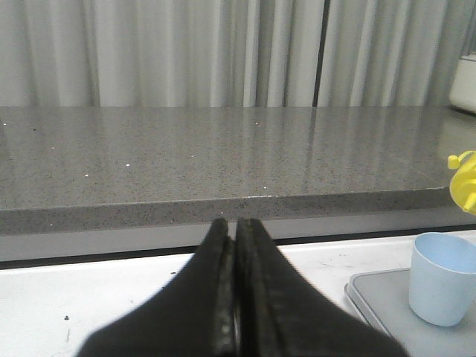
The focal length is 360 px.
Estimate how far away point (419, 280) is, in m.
0.406
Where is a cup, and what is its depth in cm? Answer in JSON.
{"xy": [442, 295], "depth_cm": 39.0}
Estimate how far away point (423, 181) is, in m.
0.644
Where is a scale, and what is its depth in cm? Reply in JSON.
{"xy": [377, 294], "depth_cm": 45.6}
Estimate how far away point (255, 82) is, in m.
1.145
